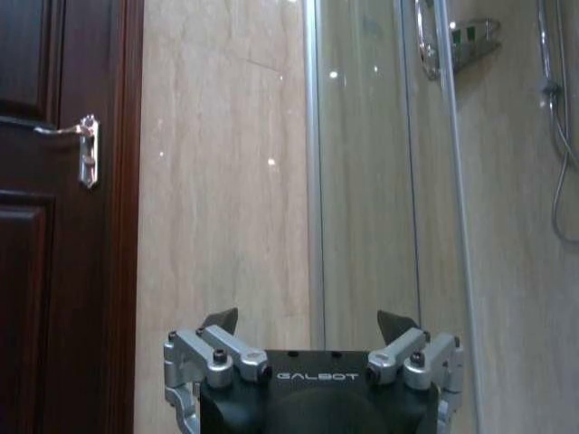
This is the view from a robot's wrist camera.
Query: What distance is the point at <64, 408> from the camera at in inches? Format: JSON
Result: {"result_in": 28.7}
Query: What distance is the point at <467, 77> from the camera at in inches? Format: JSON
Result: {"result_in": 55.3}
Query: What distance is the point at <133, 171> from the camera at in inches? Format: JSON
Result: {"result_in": 28.9}
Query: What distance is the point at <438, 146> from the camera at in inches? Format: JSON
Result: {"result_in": 24.7}
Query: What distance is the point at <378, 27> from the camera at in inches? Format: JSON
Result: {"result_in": 30.4}
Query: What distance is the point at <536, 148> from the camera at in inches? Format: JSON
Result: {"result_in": 45.4}
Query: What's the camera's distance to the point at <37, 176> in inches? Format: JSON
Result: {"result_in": 29.2}
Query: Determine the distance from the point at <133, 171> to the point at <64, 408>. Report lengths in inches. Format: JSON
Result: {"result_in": 18.5}
